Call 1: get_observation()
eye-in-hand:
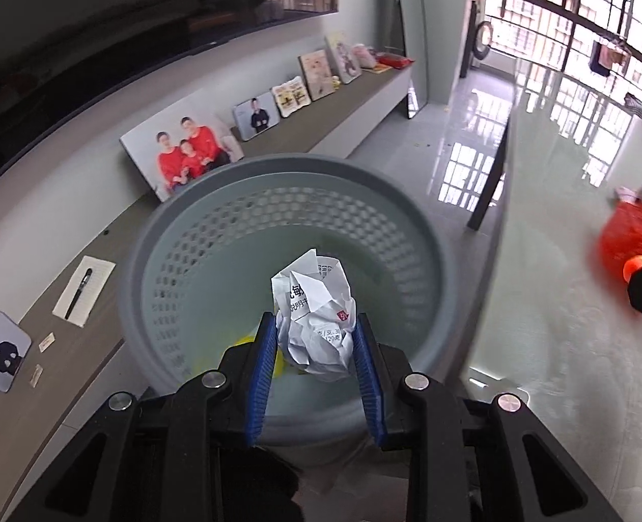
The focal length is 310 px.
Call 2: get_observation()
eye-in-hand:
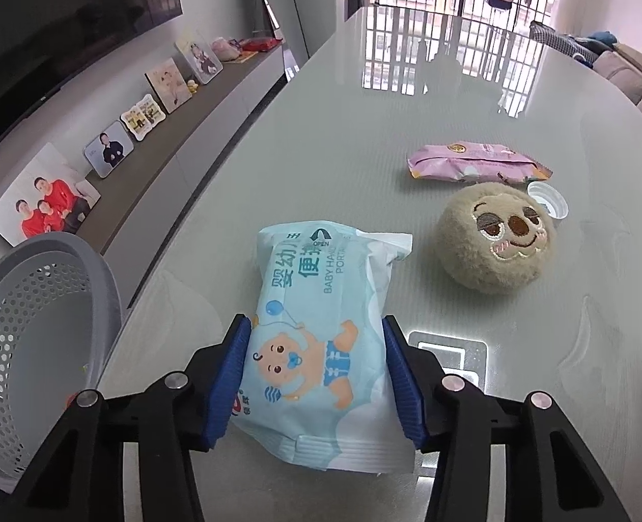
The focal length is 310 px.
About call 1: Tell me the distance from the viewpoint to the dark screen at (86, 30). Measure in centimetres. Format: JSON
{"estimate_cm": 34.7}

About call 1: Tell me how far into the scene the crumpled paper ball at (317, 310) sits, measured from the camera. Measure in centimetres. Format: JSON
{"estimate_cm": 11.8}

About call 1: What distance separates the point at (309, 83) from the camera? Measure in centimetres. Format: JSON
{"estimate_cm": 105.5}

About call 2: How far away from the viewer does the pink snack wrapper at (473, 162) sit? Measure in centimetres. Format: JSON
{"estimate_cm": 20.6}

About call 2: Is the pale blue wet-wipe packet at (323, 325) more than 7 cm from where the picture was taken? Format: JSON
{"estimate": true}

